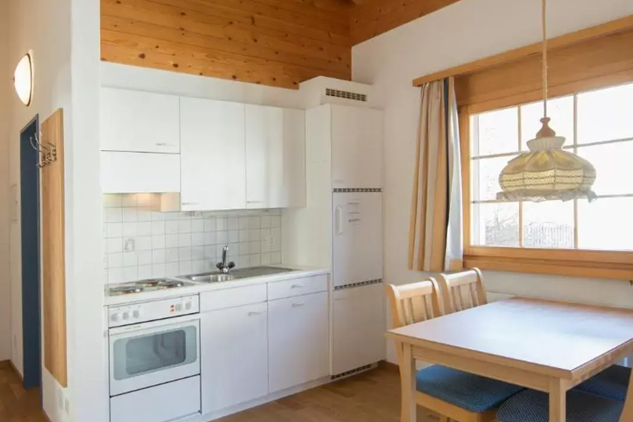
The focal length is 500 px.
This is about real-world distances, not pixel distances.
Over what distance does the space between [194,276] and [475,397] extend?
215 cm

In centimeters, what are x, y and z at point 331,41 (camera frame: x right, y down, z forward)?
(10, -152, 461)

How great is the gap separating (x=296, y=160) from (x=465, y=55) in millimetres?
1440

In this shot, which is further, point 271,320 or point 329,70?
point 329,70

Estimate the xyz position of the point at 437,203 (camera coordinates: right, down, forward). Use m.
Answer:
(0.86, -0.05, 3.76)

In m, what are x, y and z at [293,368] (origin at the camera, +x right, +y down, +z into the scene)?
(-0.19, 1.15, 3.58)

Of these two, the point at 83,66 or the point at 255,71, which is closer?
the point at 83,66

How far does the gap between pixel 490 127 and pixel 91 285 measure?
9.61ft

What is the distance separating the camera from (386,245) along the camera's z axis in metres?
4.26

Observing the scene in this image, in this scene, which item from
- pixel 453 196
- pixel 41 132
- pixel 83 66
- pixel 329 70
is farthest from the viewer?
pixel 329 70

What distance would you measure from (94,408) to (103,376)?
174 millimetres

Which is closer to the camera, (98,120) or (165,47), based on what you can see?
(98,120)

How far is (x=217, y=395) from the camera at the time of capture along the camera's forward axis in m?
3.15

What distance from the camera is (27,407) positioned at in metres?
3.33

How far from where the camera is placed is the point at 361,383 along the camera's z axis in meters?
3.90

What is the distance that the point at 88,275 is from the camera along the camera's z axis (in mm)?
2557

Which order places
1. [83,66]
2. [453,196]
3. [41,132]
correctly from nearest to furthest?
[83,66]
[41,132]
[453,196]

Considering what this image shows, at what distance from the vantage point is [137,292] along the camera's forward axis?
294cm

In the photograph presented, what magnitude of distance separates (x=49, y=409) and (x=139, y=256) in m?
1.16

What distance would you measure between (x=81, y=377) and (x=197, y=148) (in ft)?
5.33

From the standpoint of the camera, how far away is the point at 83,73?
8.44ft

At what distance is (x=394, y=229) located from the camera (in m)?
4.22

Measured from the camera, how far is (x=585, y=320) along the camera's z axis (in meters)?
2.69
